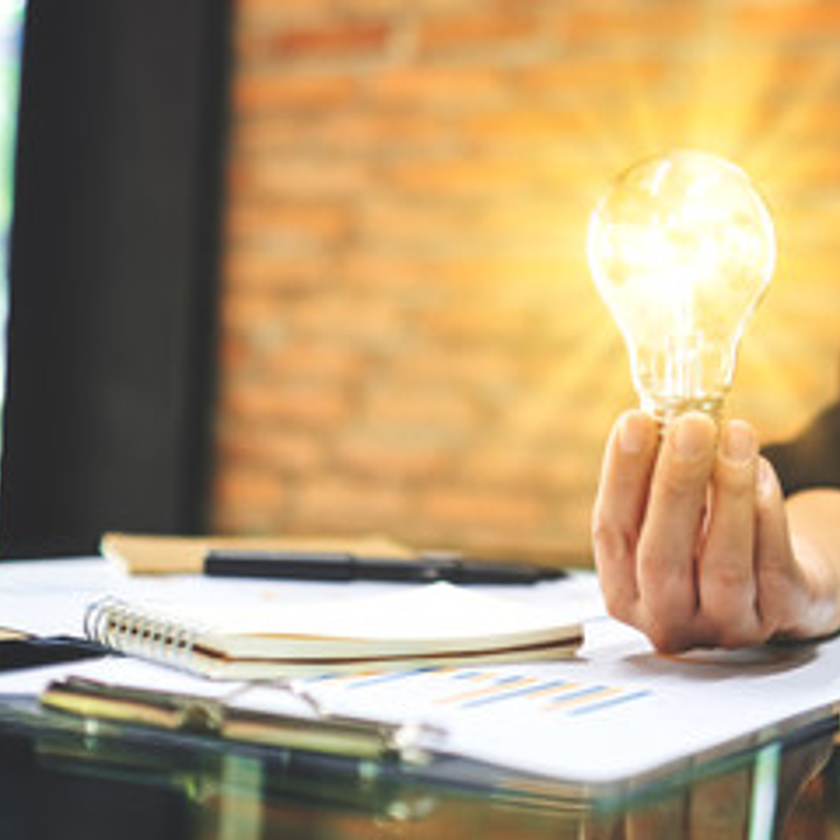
The maximum extent of the black pen at 372,568 is roughly 14.3 cm.
The breadth of the light bulb glass is about 6.1 cm.
The estimated depth of the light bulb glass from the camera is 66.5 cm.
